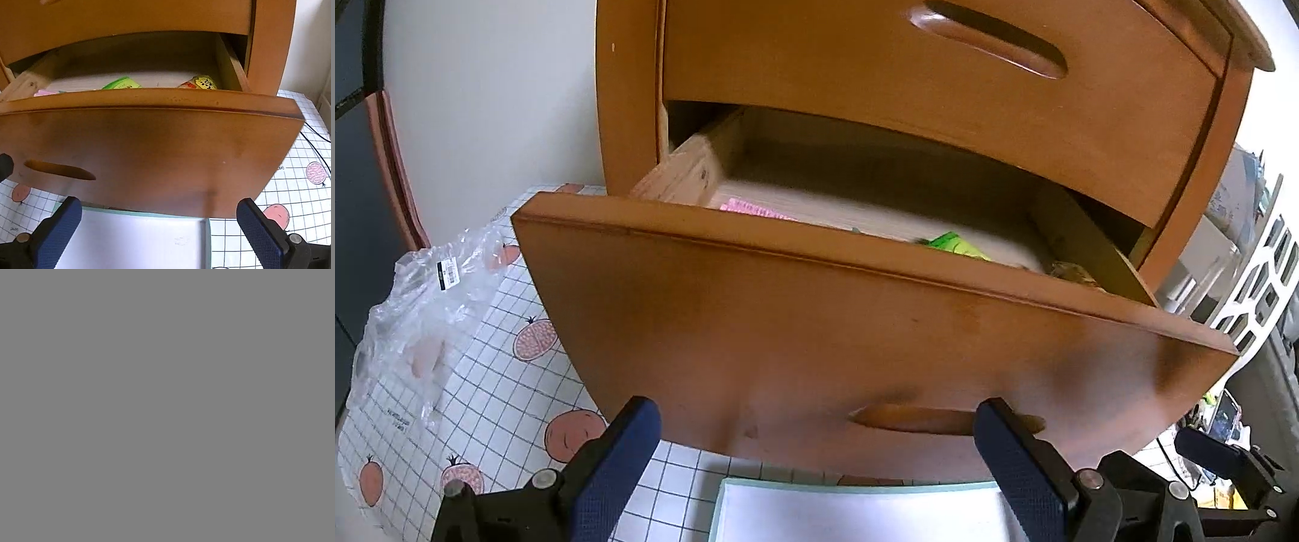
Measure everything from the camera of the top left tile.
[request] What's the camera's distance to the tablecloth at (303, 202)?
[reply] About 29.7 centimeters.
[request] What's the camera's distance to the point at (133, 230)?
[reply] About 29.8 centimeters.
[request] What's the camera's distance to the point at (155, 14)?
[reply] About 16.7 centimeters.
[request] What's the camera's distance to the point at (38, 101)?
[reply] About 10.4 centimeters.
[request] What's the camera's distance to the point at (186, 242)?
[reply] About 27.8 centimeters.
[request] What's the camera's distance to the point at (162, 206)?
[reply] About 17.7 centimeters.
